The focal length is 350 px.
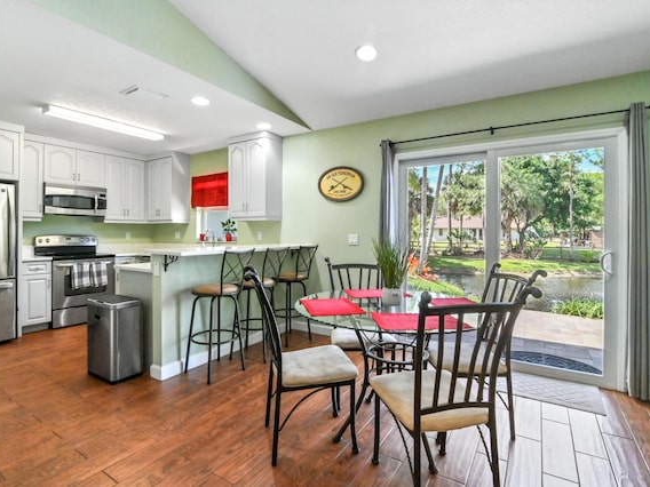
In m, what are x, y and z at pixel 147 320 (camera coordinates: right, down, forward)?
(-1.55, 0.67, 3.04)

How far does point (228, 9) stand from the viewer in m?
2.54

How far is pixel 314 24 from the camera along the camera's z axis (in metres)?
2.61

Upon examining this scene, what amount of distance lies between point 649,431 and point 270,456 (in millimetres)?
2308

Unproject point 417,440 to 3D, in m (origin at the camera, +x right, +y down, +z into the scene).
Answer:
(0.37, 0.80, 1.43)

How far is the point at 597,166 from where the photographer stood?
290 cm

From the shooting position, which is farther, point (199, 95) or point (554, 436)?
point (199, 95)

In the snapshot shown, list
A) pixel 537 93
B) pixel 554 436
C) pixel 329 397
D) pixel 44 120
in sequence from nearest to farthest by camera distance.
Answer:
pixel 554 436 < pixel 329 397 < pixel 537 93 < pixel 44 120

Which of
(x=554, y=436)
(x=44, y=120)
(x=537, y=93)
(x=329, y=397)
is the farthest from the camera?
(x=44, y=120)

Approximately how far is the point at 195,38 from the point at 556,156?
10.2 ft

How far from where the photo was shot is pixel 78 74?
8.86 ft

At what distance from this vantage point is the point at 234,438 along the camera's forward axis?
2.07 meters

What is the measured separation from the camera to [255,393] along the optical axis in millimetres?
2646

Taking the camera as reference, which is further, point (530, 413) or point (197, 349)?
point (197, 349)

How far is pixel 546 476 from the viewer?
5.83 ft

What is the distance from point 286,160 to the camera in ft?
14.8

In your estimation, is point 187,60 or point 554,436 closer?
point 554,436

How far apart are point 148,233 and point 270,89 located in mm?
3759

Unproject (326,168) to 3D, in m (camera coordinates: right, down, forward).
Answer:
(0.02, -0.90, 4.21)

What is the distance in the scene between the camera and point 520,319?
323 cm

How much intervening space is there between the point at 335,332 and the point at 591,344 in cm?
215

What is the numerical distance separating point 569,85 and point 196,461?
149 inches

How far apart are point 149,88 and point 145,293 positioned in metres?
1.76
